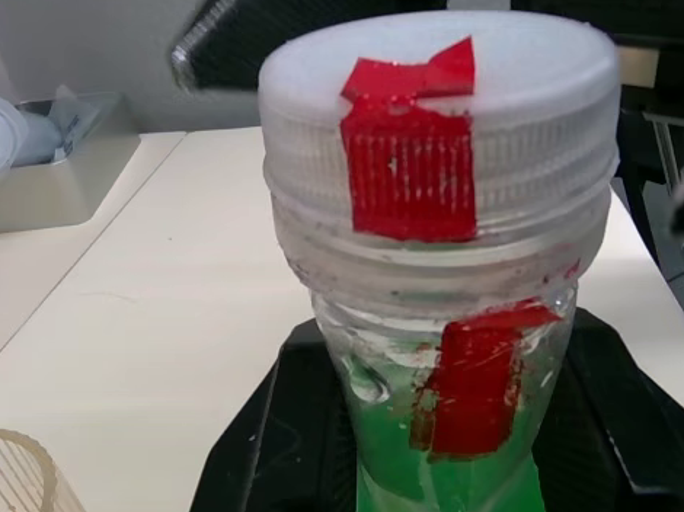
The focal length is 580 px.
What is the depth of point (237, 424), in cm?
6.4
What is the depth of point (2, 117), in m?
0.420
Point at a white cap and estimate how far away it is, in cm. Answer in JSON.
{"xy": [542, 105], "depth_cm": 5.1}
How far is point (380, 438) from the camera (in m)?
0.069
